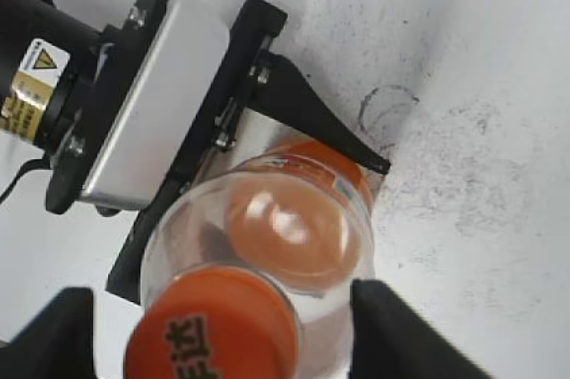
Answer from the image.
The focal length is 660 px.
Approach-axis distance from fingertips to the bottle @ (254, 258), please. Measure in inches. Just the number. 1.1
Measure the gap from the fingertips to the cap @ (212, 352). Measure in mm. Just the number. 16
